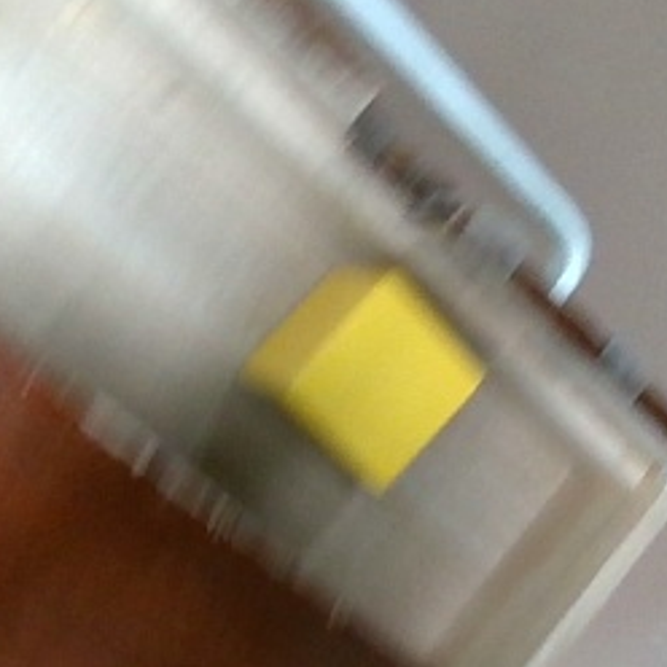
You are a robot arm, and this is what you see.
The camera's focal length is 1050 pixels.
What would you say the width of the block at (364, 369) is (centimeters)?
6.5 cm
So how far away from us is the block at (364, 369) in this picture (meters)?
0.331 m
